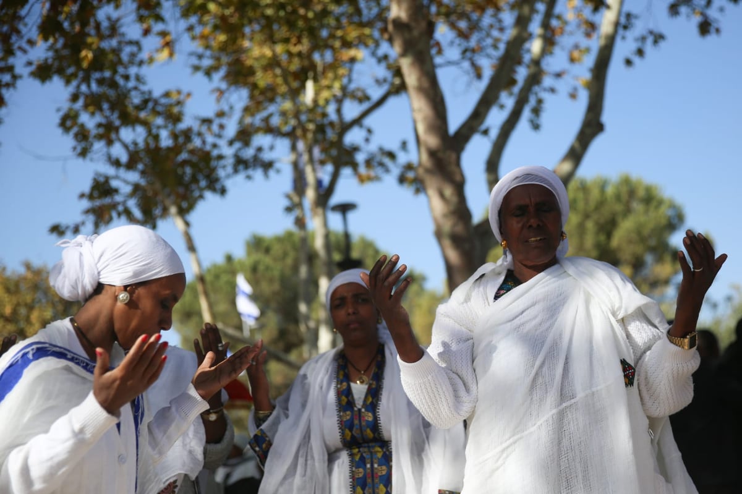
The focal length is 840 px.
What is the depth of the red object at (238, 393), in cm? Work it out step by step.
Edges: (225, 391), (249, 391)
Actual size: about 24.8 cm
Size in the image = 249 - 225 = 24 px
Depth = focal length * actual size / size in the image = 840 * 24.8 / 24 = 868.0 cm
